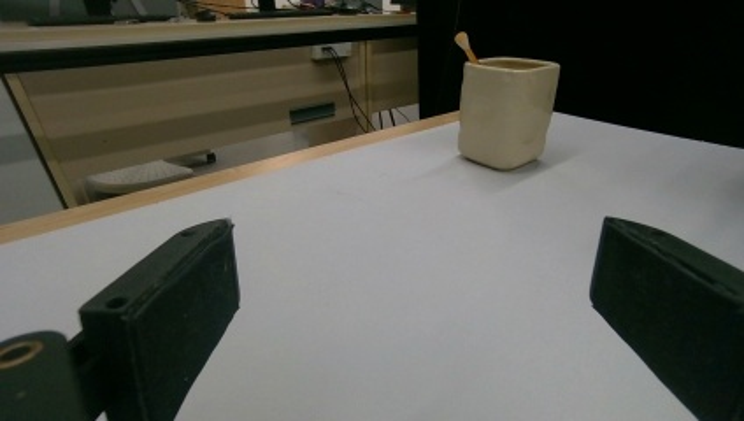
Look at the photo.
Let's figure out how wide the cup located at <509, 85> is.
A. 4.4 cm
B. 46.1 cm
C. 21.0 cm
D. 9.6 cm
D
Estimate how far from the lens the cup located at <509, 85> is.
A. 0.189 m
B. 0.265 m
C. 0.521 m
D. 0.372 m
D
